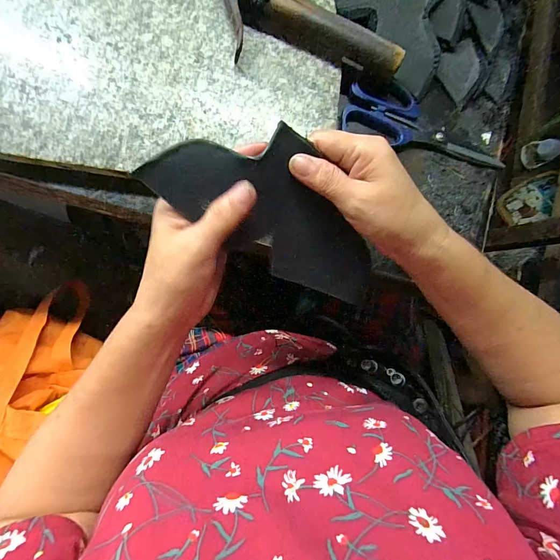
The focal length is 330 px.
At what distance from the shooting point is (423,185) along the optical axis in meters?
0.359

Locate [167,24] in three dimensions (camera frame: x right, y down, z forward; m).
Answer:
(-0.106, -0.241, 0.310)

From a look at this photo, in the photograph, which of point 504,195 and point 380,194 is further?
point 504,195

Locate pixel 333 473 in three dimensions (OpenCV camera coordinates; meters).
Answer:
(0.034, 0.125, 0.212)

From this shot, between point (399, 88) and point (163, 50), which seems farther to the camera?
point (399, 88)

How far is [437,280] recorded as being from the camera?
25.2 cm

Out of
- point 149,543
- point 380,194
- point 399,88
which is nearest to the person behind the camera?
point 149,543

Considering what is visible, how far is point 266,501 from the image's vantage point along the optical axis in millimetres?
195

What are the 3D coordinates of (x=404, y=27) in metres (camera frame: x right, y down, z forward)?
(0.131, -0.265, 0.344)

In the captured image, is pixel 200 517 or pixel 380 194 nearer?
pixel 200 517

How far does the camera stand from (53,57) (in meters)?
0.291

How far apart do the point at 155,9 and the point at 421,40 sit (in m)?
0.267

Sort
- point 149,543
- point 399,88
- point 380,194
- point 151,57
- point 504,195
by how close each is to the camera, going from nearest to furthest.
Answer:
1. point 149,543
2. point 380,194
3. point 151,57
4. point 399,88
5. point 504,195

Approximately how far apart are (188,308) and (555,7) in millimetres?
1484

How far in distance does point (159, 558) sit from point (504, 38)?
0.561 metres

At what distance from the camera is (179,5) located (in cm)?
31.4

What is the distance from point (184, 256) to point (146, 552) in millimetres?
164

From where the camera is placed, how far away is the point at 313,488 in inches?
7.99

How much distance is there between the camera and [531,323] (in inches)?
9.96

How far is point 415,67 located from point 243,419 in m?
0.391

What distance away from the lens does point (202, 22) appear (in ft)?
1.037

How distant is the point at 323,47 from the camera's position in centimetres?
32.7

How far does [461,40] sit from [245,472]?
47.0 cm
